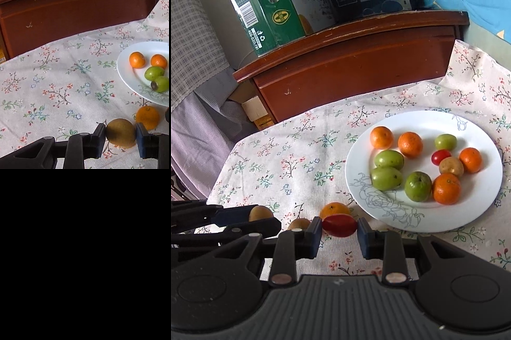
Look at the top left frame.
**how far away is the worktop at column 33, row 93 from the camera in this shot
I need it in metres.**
0.285 metres

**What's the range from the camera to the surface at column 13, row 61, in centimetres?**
35.3 centimetres

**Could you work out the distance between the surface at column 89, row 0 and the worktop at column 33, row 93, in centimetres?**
24.2 centimetres

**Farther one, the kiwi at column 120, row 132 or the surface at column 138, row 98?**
the surface at column 138, row 98

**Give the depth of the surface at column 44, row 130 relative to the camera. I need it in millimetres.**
230 millimetres

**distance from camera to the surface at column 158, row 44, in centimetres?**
35.5 centimetres

